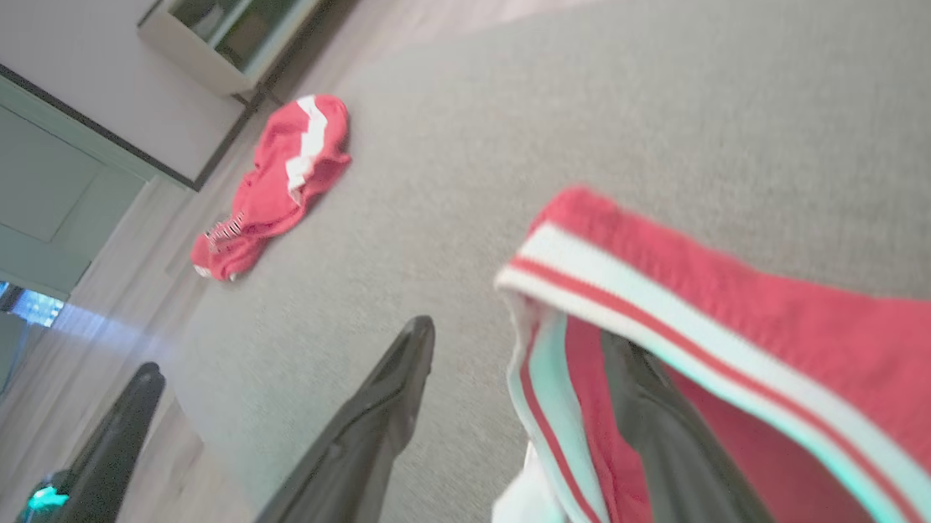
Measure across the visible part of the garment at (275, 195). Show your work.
True size ≈ 23.1 cm
Opposite edges: (225, 279), (335, 97)
Size in pixels = √((335 - 225)² + (279 - 97)²) = 213 px
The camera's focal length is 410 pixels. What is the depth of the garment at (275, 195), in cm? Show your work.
Distance from the camera = focal length × true size / size in pixels = 410 × 23.1 / 213 = 44.5 cm
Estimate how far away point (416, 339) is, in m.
0.098
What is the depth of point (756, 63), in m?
0.200
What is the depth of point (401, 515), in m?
0.216
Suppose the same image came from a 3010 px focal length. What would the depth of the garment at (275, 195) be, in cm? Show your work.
Distance from the camera = focal length × true size / size in pixels = 3010 × 23.1 / 213 = 326.4 cm
